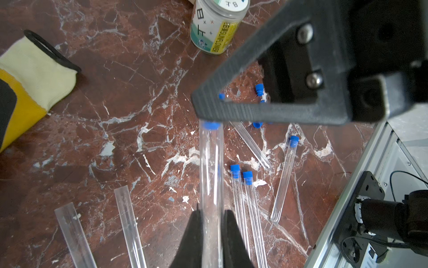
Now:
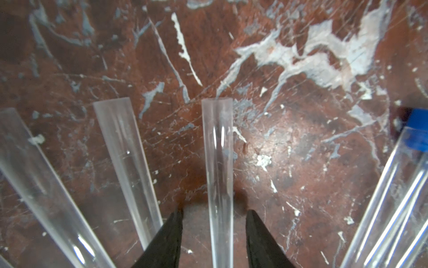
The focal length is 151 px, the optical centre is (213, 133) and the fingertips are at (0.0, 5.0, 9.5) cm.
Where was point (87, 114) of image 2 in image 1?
[105, 197]
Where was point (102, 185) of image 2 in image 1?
[107, 234]
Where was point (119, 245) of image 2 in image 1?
out of view
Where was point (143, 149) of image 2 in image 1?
[131, 207]
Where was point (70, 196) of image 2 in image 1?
[89, 246]
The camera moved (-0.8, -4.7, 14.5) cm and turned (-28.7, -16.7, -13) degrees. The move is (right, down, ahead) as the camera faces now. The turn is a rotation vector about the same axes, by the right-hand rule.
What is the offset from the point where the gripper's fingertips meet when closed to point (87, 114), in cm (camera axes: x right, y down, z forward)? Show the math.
Match in image 1: (105, 197)
Lens distortion: small
With the camera's turn undone = (105, 197) rotated by (28.7, 16.7, 13) degrees = (163, 98)
Parallax in x = 163 - 87 = 76 px
Pixels from centre = 163 - 213 = -50 px
Depth = (focal length * move right - pixels from centre * move ahead) / parallax = (151 * (-0.8) - (-50) * 14.5) / 76 = (-120.8 - (-725)) / 76 = 604.2 / 76 = 8.0 cm
Right of the camera = (x - centre x) * depth / focal length = (87 - 213) * 8.0 / 151 = -6.7 cm
Down from the camera = (y - centre y) * depth / focal length = (114 - 133) * 8.0 / 151 = -1.0 cm
Offset = (right, down, depth) - fingertips = (-6.7, -1.0, 8.0) - (0.0, 5.0, 9.5) = (-6.7, -6.0, -1.5) cm
Is that point where the fingertips would close? no
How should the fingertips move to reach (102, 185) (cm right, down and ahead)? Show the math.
Match in image 1: (107, 234)
Lens distortion: small
With the camera's turn undone = (107, 234) rotated by (28.7, 16.7, 13) degrees = (165, 126)
Parallax in x = 165 - 102 = 63 px
Pixels from centre = 165 - 213 = -48 px
Depth = (focal length * move right - pixels from centre * move ahead) / parallax = (151 * (-0.8) - (-48) * 14.5) / 63 = (-120.8 - (-696)) / 63 = 575.2 / 63 = 9.1 cm
Right of the camera: about -6.7 cm
Down from the camera: about 2.9 cm
Offset = (right, down, depth) - fingertips = (-6.7, 2.9, 9.1) - (0.0, 5.0, 9.5) = (-6.7, -2.1, -0.4) cm
Is that point where the fingertips would close? no
